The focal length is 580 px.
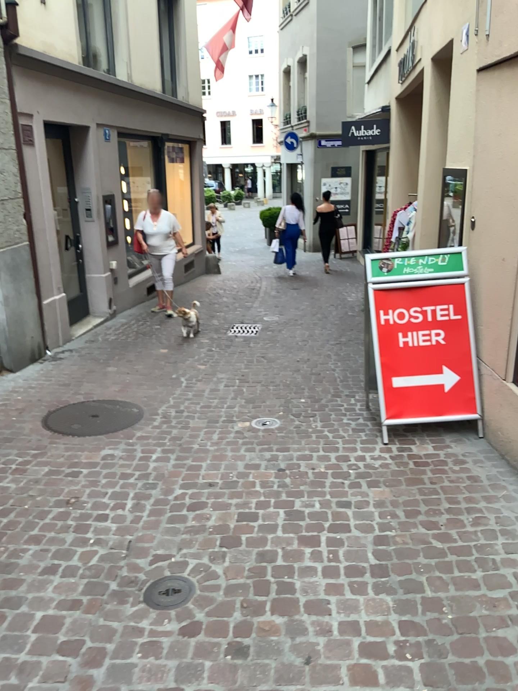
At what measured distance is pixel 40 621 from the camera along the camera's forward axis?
2.19m

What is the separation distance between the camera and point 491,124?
3.42 m

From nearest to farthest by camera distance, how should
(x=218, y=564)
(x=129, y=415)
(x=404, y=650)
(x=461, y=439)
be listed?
(x=404, y=650) → (x=218, y=564) → (x=461, y=439) → (x=129, y=415)

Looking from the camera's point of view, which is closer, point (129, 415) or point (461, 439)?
point (461, 439)

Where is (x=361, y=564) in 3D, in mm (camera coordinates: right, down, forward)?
(434, 946, 2414)

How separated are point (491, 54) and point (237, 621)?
3.19 meters

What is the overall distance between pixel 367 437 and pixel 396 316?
0.81m

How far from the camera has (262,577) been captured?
2375 mm

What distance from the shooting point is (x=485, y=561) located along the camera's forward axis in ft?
7.68

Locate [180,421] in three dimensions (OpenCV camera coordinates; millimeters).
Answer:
(-555, 598, 4152)

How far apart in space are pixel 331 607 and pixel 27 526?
1.55m

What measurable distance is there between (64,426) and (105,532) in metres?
1.46

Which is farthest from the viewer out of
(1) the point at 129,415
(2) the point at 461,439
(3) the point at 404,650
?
(1) the point at 129,415

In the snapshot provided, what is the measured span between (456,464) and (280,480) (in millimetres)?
998

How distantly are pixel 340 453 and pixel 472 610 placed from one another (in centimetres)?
147

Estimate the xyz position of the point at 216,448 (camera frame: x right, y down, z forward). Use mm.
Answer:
(-268, 702, 3676)

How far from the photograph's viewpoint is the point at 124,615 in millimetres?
2205

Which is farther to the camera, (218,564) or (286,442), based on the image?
(286,442)

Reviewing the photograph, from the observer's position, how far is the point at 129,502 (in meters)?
3.03

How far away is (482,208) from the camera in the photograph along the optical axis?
3598 mm

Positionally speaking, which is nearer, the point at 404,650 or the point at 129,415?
the point at 404,650

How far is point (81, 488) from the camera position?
3184 millimetres

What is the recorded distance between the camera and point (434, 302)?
3.69m
